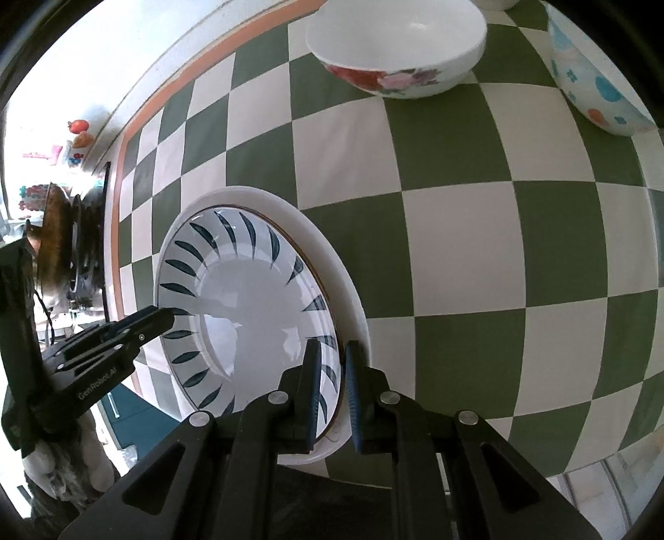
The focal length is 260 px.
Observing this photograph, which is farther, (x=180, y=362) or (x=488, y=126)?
(x=180, y=362)

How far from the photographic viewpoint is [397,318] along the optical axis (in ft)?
0.533

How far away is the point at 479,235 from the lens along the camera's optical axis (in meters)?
0.137

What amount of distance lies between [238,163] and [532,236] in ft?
0.784

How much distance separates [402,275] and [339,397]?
8.3cm

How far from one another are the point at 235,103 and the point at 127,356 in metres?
0.247

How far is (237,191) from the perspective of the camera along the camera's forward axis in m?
0.143

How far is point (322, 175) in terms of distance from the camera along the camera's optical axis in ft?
0.574

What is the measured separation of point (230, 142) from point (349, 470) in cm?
32.4

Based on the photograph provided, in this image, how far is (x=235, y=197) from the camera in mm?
143

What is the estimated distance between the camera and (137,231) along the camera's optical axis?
293 millimetres

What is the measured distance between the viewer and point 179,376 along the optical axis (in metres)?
0.197

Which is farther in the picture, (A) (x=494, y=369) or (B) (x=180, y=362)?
(B) (x=180, y=362)

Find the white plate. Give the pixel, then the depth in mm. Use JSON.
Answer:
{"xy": [345, 291], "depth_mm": 121}

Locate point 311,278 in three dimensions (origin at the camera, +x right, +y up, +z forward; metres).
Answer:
(-0.009, 0.002, 0.124)

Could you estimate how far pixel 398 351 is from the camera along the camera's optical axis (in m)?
0.164

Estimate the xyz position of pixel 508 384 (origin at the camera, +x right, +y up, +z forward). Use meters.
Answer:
(0.121, -0.069, 0.133)

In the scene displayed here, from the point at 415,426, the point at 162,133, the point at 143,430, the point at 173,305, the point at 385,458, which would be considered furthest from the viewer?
the point at 143,430
